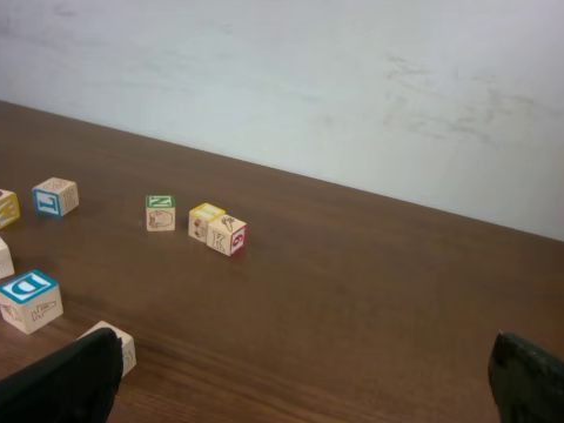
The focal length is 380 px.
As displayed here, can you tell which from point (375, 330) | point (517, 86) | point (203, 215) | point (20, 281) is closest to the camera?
point (20, 281)

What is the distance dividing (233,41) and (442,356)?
505 mm

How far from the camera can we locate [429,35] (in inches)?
19.78

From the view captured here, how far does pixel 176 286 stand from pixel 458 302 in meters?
0.295

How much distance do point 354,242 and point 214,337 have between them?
0.230 metres

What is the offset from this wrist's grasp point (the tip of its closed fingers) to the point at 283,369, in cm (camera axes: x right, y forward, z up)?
(-0.4, 20.4, -8.9)

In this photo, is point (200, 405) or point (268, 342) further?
point (268, 342)

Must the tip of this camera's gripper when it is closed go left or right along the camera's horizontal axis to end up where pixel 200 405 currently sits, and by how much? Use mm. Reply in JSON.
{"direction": "left", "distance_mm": 61}

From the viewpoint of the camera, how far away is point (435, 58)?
513 mm

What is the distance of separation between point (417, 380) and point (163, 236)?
293 mm

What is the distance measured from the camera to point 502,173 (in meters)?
0.557

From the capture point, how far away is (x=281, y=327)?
13.31 inches

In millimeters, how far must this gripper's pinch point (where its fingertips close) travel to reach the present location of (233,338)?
239

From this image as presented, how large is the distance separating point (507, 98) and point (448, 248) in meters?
0.227

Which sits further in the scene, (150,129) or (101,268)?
(150,129)

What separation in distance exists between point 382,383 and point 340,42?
44.6 centimetres

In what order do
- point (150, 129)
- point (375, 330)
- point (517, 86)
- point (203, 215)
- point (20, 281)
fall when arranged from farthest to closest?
point (150, 129) → point (517, 86) → point (203, 215) → point (375, 330) → point (20, 281)

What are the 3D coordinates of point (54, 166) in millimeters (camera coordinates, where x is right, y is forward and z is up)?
(-311, 539, 62)

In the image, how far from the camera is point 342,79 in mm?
558

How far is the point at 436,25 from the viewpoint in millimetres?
495

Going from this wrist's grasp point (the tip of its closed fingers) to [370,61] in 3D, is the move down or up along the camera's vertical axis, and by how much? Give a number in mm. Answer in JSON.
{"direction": "up", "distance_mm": 249}

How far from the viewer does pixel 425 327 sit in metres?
0.362

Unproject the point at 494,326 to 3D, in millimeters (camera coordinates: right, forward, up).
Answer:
(219, 378, -118)

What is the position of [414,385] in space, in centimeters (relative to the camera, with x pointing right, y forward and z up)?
(10.7, 30.1, -14.1)

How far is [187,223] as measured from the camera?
459 millimetres

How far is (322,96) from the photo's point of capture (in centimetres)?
57.8
